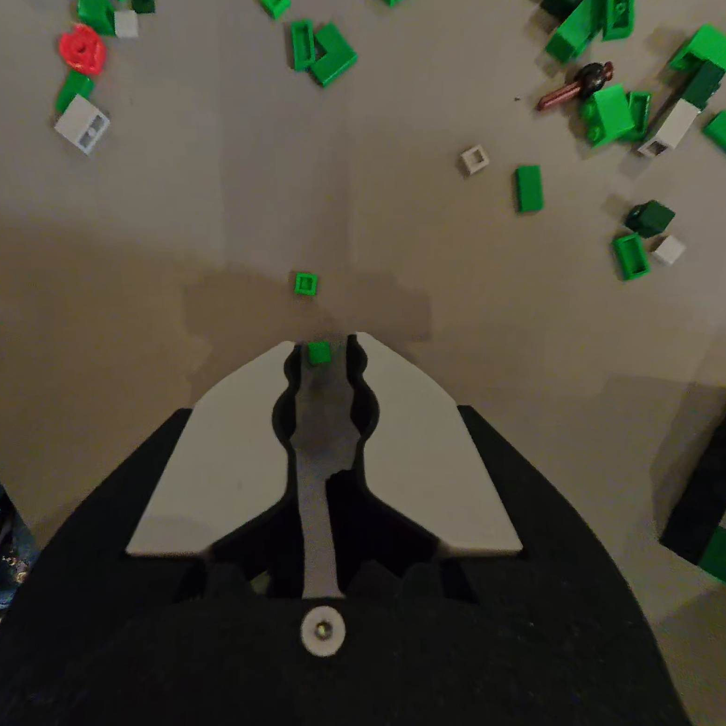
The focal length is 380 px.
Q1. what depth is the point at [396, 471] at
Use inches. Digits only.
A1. 3.1

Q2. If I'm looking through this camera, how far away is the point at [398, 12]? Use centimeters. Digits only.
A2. 14.7

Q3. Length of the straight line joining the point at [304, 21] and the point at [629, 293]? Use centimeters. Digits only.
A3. 15.9

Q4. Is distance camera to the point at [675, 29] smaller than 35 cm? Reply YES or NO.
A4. YES

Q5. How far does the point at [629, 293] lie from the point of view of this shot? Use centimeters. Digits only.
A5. 15.4

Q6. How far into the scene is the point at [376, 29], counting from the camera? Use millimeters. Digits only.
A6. 147

